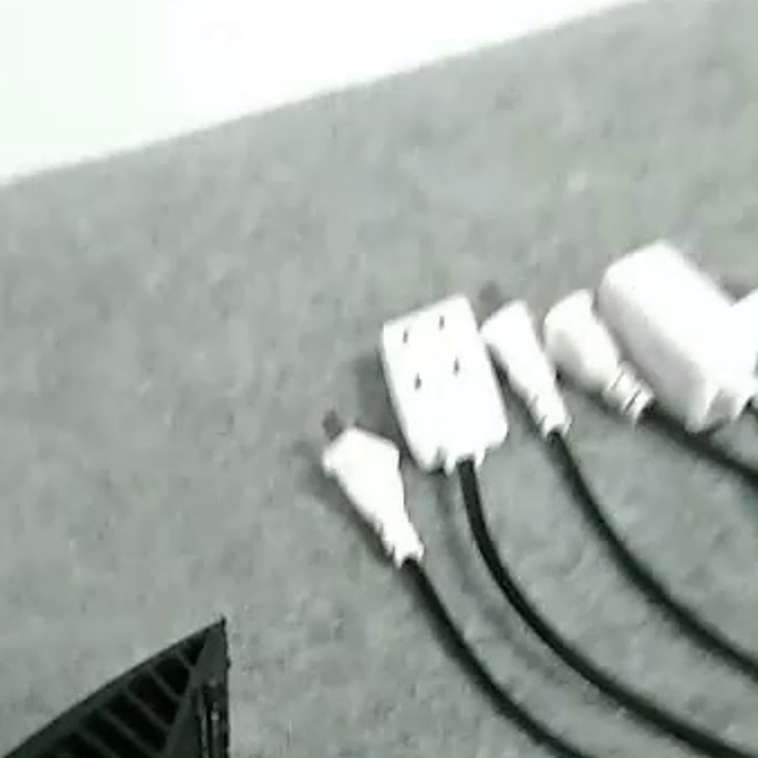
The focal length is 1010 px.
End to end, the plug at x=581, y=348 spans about 3.9 centimetres.
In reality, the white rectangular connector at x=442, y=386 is 3.0 centimetres wide.
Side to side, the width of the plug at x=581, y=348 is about 1.6 centimetres.
